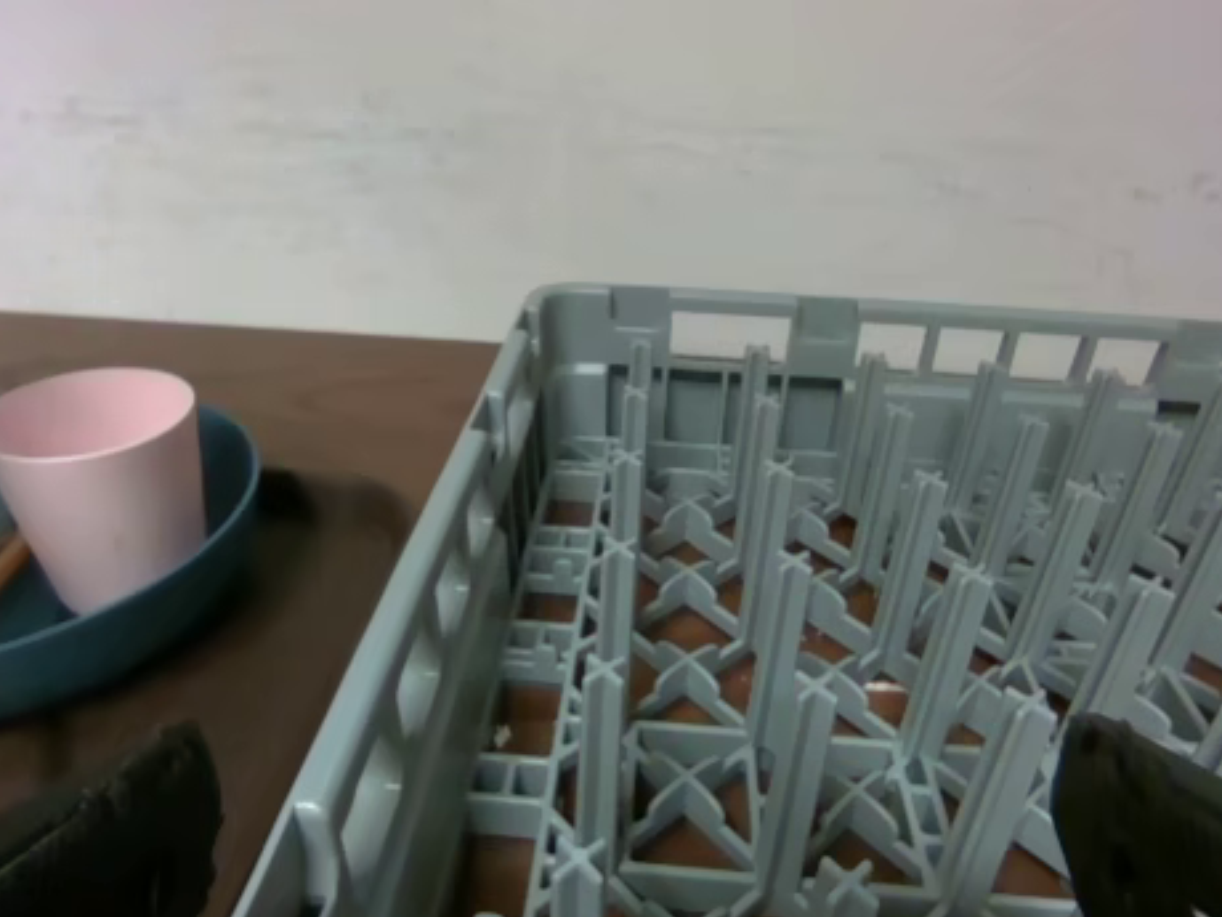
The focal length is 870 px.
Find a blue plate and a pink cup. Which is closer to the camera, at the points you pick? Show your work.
Blue plate: at (35, 652), depth ≈ 27.9 cm
Pink cup: at (120, 495), depth ≈ 30.9 cm
Comparison: 27.9 < 30.9
Answer: blue plate
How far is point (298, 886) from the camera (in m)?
0.17
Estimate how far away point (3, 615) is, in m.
0.34
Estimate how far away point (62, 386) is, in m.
0.35
